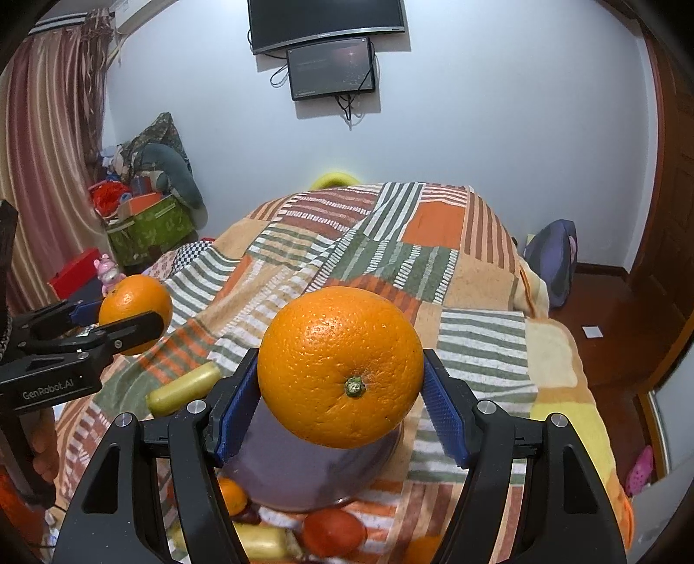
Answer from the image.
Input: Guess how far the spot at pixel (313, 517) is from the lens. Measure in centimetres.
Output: approx. 14.5 cm
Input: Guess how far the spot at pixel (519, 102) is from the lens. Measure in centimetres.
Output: approx. 83.8 cm
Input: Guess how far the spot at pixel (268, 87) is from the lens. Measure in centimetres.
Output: approx. 104.7 cm
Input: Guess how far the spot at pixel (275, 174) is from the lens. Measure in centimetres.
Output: approx. 134.3 cm
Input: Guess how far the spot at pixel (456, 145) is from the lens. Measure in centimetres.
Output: approx. 107.0 cm
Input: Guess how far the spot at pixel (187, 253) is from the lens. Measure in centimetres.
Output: approx. 90.3 cm
